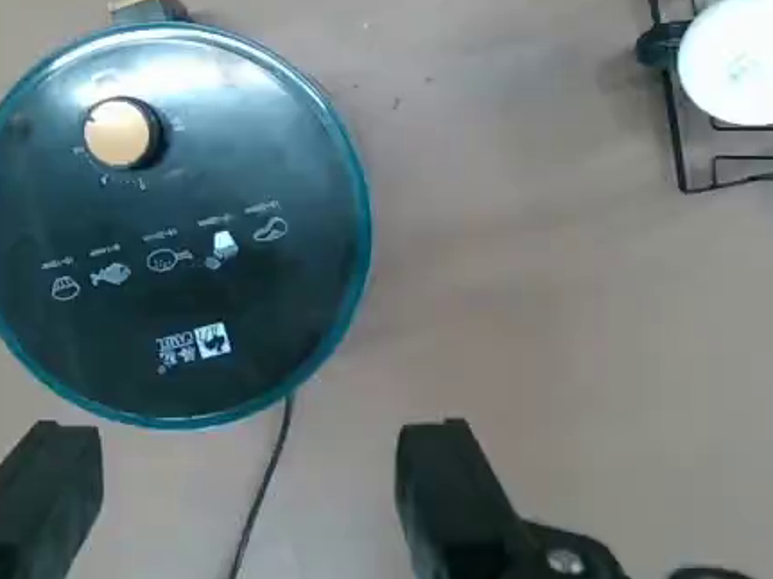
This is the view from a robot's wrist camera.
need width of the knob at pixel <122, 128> roughly 3.5 cm
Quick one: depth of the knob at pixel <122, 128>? roughly 32.4 cm
